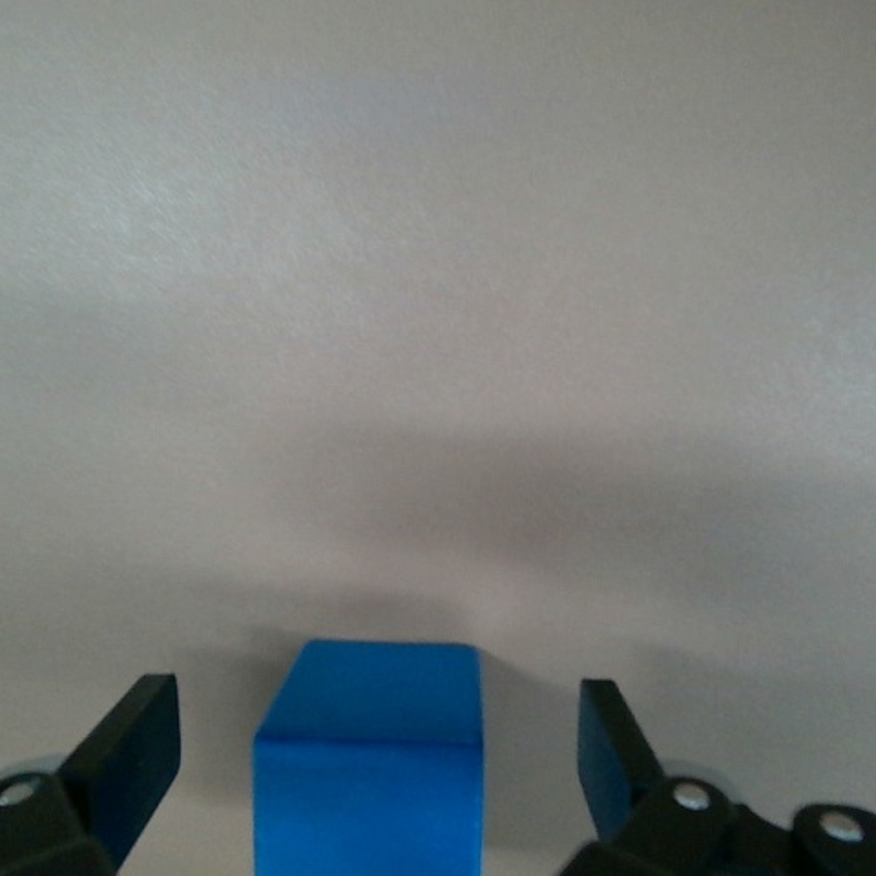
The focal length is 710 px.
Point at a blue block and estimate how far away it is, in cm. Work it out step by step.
Position in the image: (373, 752)
Endpoints: (252, 758), (484, 758)
Size in the image = 484 - 252 = 232 px
Physical size ~ 4.8 cm
Distance from the camera = focal length * physical size / size in the image = 710 * 4.8 / 232 = 14.7 cm
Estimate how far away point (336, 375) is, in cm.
18.7
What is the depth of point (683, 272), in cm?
18.1
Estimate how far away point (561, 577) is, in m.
0.19
